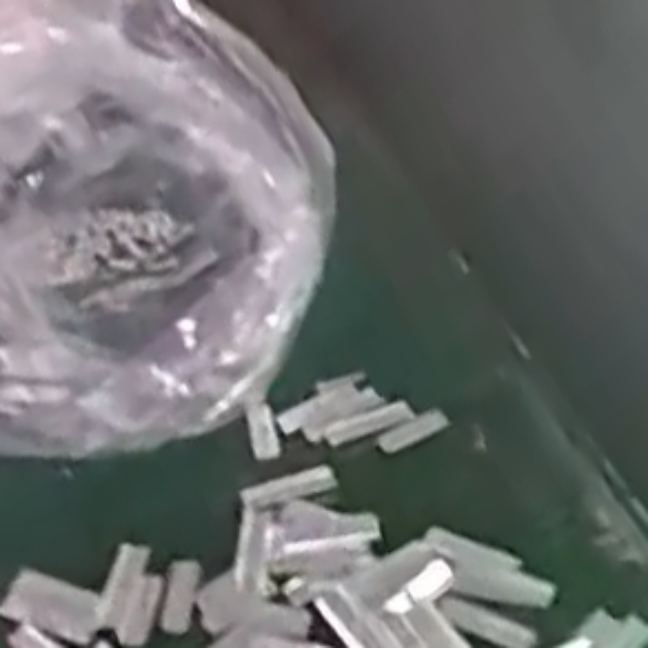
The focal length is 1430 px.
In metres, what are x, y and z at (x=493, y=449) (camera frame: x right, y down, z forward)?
(0.058, 0.042, 0.483)

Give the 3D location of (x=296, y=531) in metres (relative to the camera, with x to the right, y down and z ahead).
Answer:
(-0.009, 0.066, 0.454)

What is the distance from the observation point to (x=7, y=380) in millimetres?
506

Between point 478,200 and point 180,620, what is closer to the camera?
point 180,620

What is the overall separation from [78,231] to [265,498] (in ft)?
0.496

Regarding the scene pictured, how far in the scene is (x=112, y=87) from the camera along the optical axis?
53.5cm

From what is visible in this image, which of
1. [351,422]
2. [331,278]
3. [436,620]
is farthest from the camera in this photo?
[331,278]

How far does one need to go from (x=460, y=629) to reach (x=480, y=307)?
1.150 feet

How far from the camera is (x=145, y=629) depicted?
0.434m

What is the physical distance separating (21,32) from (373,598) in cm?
23.7

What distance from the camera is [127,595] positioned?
44.0 cm

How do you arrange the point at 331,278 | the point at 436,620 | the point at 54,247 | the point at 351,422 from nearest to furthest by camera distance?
the point at 436,620 → the point at 351,422 → the point at 54,247 → the point at 331,278

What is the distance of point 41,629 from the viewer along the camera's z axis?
43.2 cm

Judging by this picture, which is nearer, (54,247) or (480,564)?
(480,564)

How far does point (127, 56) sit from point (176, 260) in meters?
0.086

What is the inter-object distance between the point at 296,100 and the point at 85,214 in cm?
9.2

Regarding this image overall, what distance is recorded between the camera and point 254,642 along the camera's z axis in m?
0.426

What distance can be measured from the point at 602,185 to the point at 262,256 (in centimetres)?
33.4

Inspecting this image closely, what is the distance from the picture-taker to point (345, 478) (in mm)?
480

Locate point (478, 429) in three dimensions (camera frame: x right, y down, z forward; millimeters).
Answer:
(52, 36, 483)

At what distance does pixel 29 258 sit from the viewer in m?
0.540

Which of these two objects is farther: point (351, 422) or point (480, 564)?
point (351, 422)

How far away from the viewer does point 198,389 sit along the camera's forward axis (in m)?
0.479
